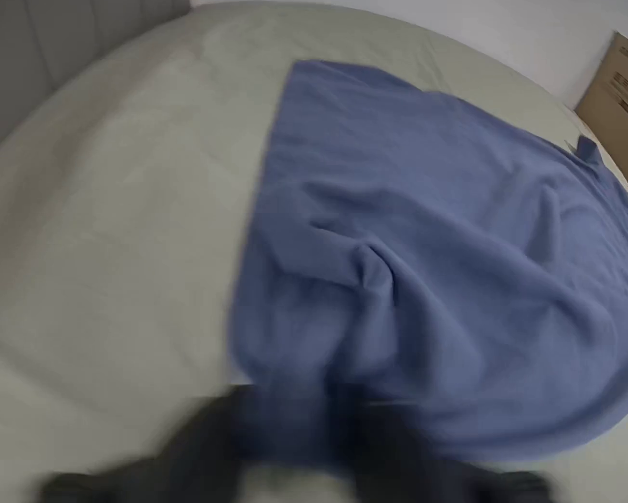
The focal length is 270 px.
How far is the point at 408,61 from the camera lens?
1.124ft

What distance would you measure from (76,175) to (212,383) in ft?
0.601

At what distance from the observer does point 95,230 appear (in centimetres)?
12.7

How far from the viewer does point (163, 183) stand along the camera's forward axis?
0.149m

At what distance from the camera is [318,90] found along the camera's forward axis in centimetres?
23.2

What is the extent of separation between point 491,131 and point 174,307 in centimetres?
37.8

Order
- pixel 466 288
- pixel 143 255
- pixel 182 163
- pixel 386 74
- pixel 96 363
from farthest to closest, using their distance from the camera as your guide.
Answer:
pixel 386 74 > pixel 466 288 > pixel 182 163 > pixel 143 255 > pixel 96 363

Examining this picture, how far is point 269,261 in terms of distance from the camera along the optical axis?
0.518ft

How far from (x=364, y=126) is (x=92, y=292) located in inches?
9.45

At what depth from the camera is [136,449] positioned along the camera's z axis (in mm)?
76

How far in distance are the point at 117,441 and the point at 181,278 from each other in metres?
0.082

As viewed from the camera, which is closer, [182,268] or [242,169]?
[182,268]

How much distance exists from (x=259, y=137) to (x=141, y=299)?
5.18 inches

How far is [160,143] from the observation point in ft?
0.558

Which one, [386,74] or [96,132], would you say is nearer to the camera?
[96,132]

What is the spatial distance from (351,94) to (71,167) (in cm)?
25.4

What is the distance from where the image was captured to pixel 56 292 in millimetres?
103

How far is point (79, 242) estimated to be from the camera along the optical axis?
0.397 ft

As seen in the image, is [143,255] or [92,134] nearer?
[143,255]

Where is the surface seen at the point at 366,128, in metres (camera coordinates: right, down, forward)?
(0.049, -0.112, 0.232)

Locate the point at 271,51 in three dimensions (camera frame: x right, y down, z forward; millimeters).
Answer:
(-48, -254, 287)

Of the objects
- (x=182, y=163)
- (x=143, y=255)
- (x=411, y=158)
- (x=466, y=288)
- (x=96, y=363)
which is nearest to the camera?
(x=96, y=363)

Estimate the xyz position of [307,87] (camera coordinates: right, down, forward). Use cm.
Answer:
(-0.4, -15.8, 23.4)
